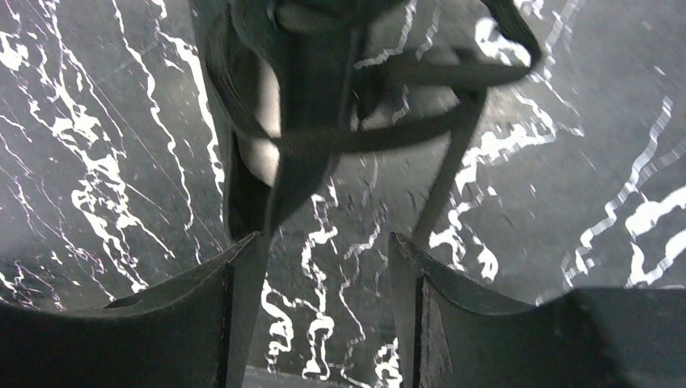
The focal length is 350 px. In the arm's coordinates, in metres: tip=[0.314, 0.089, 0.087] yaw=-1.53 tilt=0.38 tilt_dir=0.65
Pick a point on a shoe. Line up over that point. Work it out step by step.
Shoe: pixel (298, 35)
Where the gripper would land: (356, 160)
Offset right in the image ≈ -0.010 m
Offset up in the image ≈ 0.077 m
Image right, in the arm's axes = (cos(yaw), sin(yaw)) = (cos(-1.53), sin(-1.53)) = (0.041, -0.999)
Image up, in the arm's axes = (-sin(yaw), cos(yaw)) = (0.999, 0.041)
Move = offset right * image right + offset up * image up = -0.010 * (0.041, -0.999) + 0.077 * (0.999, 0.041) = (0.077, 0.013) m
New position = tip + move = (0.314, 0.089) + (0.077, 0.013) = (0.391, 0.102) m
Distance to move = sqrt(0.077^2 + 0.013^2) = 0.078 m
Lined up already (within 0.02 m)? 0.078 >= 0.02, so no
